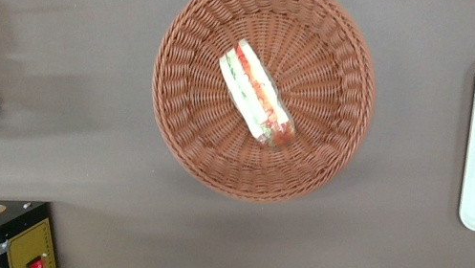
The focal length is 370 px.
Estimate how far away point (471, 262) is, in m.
0.604
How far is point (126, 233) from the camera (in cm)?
60.0
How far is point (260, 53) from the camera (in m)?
0.515
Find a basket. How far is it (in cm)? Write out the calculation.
Pixel: (304, 37)
Edge pixels: (153, 88), (373, 88)
Span in the image = 373 - 153 = 220 px
True span: about 28.9 cm
Distance from the camera = focal length * true span / span in the image = 370 * 28.9 / 220 = 48.6 cm
